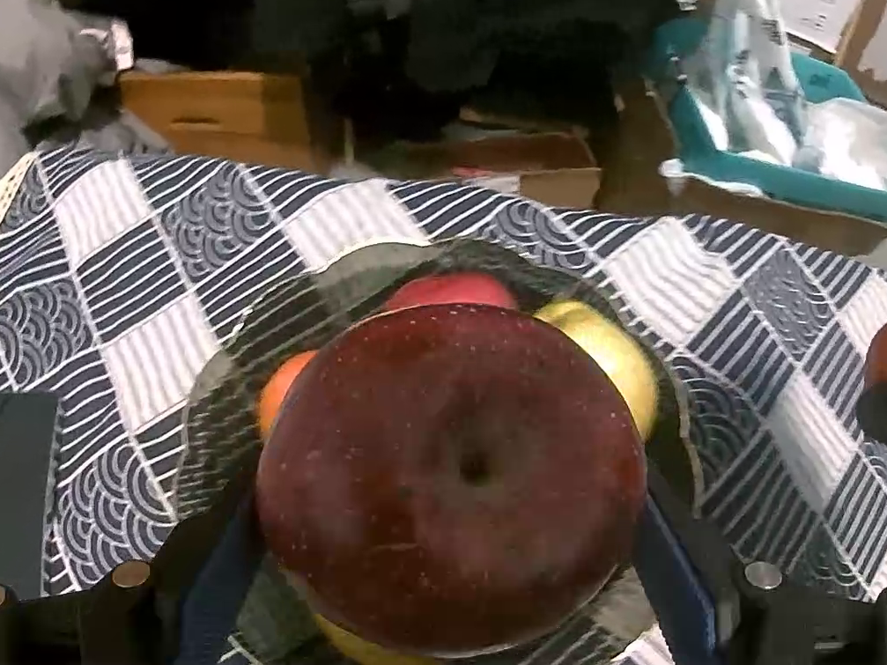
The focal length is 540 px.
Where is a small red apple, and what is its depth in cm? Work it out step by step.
Pixel: (464, 284)
Endpoints: (393, 292), (509, 290)
Span in the image = √((509 - 393)² + (292 - 290)²) = 116 px
Physical span ≈ 5.7 cm
Distance from the camera = focal length · physical span / span in the image = 540 · 5.7 / 116 = 26.5 cm
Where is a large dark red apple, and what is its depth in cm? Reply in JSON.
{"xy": [449, 475], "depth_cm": 8.2}
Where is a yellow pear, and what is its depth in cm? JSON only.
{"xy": [631, 372], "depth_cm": 22.8}
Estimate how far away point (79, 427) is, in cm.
26.8
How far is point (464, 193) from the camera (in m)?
0.360
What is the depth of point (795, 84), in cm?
46.5
